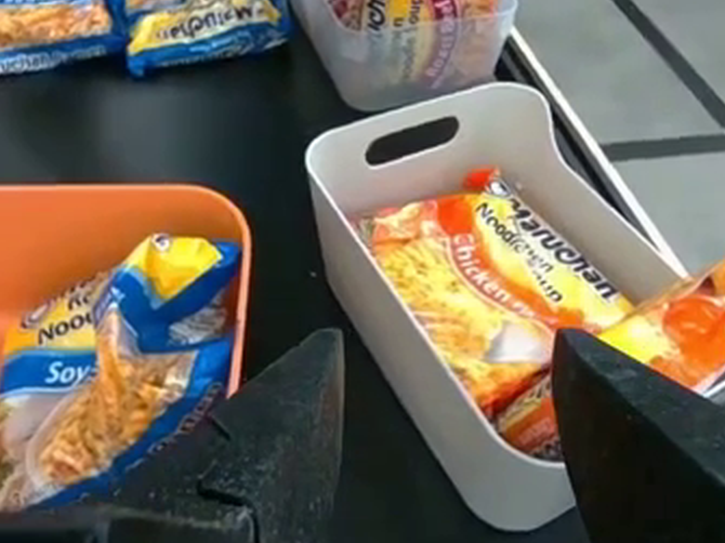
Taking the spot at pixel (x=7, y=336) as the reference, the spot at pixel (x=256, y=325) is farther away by 2 inches.
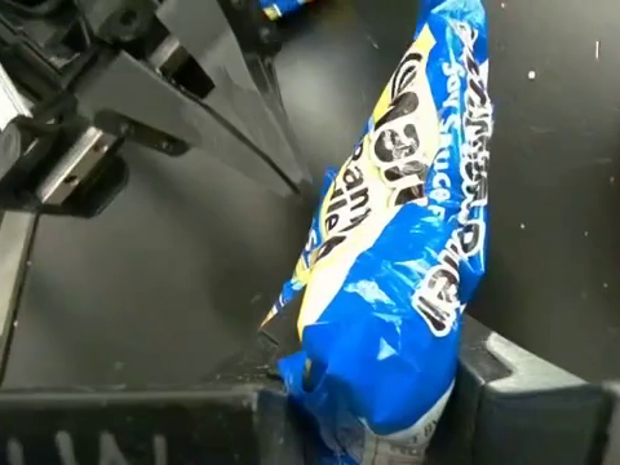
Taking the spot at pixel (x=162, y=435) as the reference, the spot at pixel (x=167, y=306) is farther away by 8 inches.
